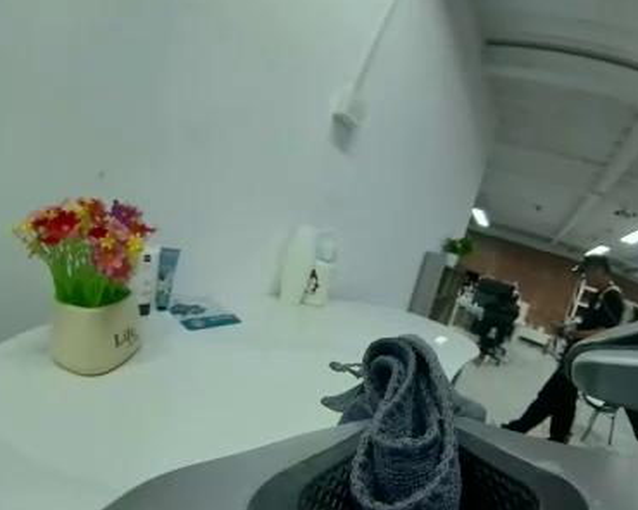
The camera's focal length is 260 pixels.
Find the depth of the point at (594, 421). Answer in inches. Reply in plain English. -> 55.0 inches.
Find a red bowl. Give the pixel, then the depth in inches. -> I'd need a view that shows the red bowl, and this one doesn't.
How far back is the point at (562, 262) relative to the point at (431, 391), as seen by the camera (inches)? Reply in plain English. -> The point at (562, 262) is 115.3 inches farther back.
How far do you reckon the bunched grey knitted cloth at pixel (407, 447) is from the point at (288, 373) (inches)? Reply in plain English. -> approx 13.9 inches
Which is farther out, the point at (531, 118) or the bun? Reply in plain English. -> I can't spot any bun.
